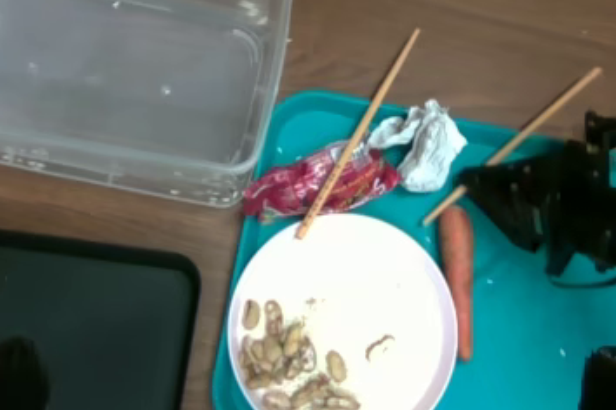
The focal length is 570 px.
Were the red wrapper and the carrot swapped, would the camera then see the red wrapper to the left or right of the carrot?
Answer:
right
To grab the carrot from the side while staying clear of the red wrapper, approach from its left or right side, camera's view?
Answer:
right
Suppose the robot wants the white tissue dead centre in its view. Should it rotate the camera left or right?
Answer:
right
